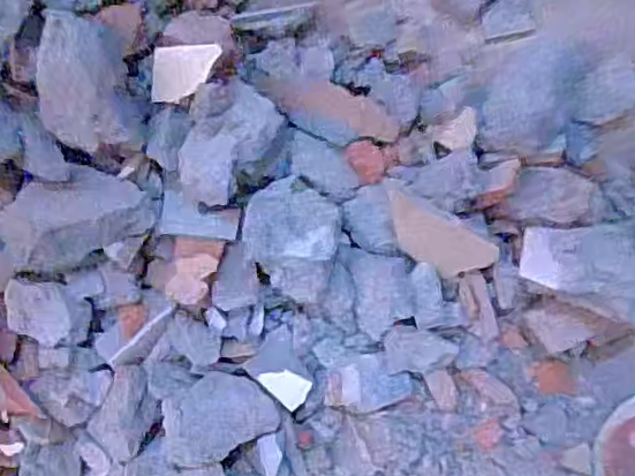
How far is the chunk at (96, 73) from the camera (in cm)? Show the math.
Opposite edges: (91, 17), (91, 155)
Physical size ≈ 8.2 cm
Size in the image = 155 − 17 = 138 px
Focal length ≈ 690 px
Depth = focal length × physical size / size in the image = 690 × 8.2 / 138 = 41.0 cm
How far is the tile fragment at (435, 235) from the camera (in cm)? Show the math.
Opposite edges: (386, 194), (498, 259)
Physical size ≈ 8.3 cm
Size in the image = √((498 − 386)² + (259 − 194)²) = 129 px
Depth = focal length × physical size / size in the image = 690 × 8.3 / 129 = 44.4 cm
